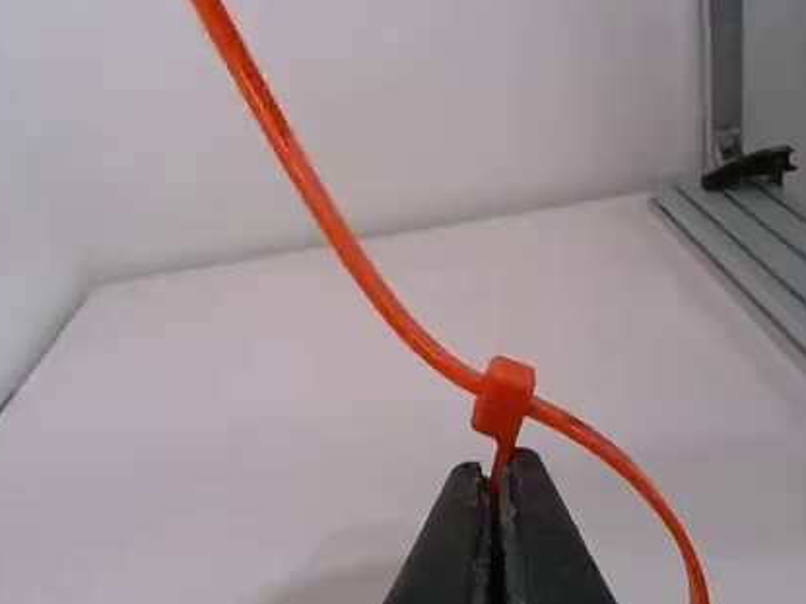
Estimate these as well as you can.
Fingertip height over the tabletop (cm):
28.6
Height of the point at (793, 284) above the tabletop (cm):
3.2
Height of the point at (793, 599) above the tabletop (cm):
0.0
